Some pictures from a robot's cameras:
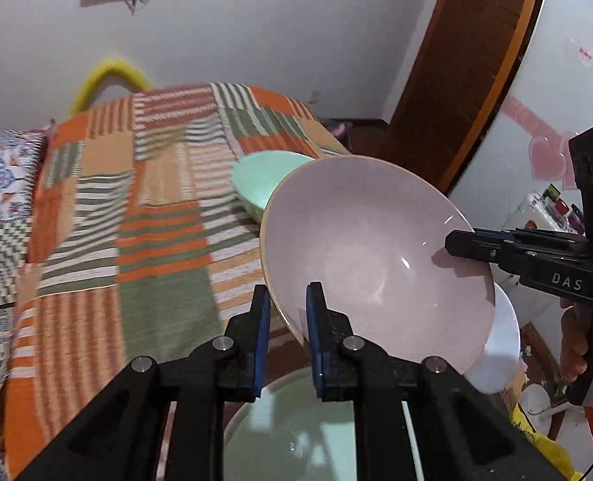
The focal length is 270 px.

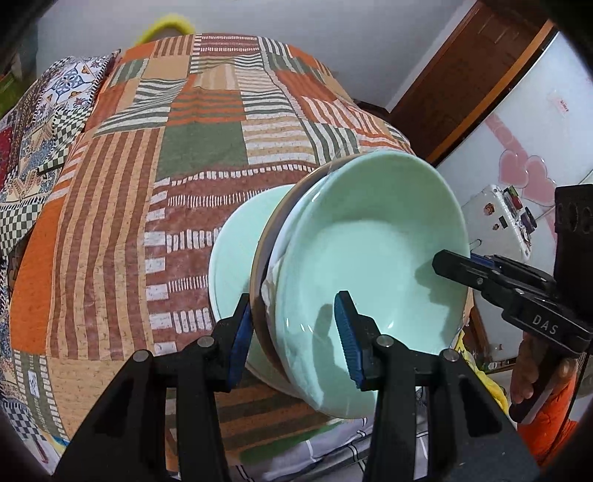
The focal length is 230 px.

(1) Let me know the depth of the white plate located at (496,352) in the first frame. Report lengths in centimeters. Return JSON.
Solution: {"answer_cm": 25.9}
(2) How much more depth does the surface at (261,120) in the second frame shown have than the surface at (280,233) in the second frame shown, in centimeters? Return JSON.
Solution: {"answer_cm": 19.9}
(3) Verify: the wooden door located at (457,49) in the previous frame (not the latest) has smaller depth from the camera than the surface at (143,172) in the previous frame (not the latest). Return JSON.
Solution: {"answer": false}
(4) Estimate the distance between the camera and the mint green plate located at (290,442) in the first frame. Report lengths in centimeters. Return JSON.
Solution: {"answer_cm": 17.4}
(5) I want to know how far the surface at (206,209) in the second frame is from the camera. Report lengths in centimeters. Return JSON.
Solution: {"answer_cm": 20.2}
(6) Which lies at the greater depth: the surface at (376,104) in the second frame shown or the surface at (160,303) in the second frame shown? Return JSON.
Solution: {"answer": "surface at (376,104) in the second frame shown"}
